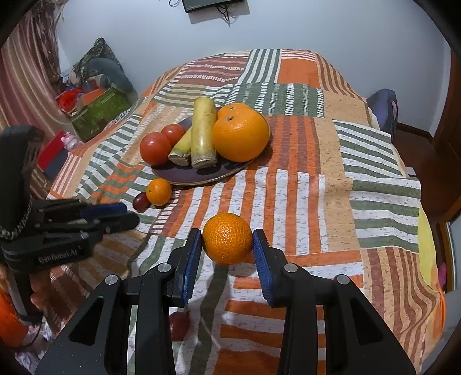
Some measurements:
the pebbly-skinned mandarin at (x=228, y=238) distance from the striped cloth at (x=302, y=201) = 10.9 cm.
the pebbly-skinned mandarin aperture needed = 3.1 cm.
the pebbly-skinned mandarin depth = 10.4 cm.
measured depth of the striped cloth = 17.6 cm.
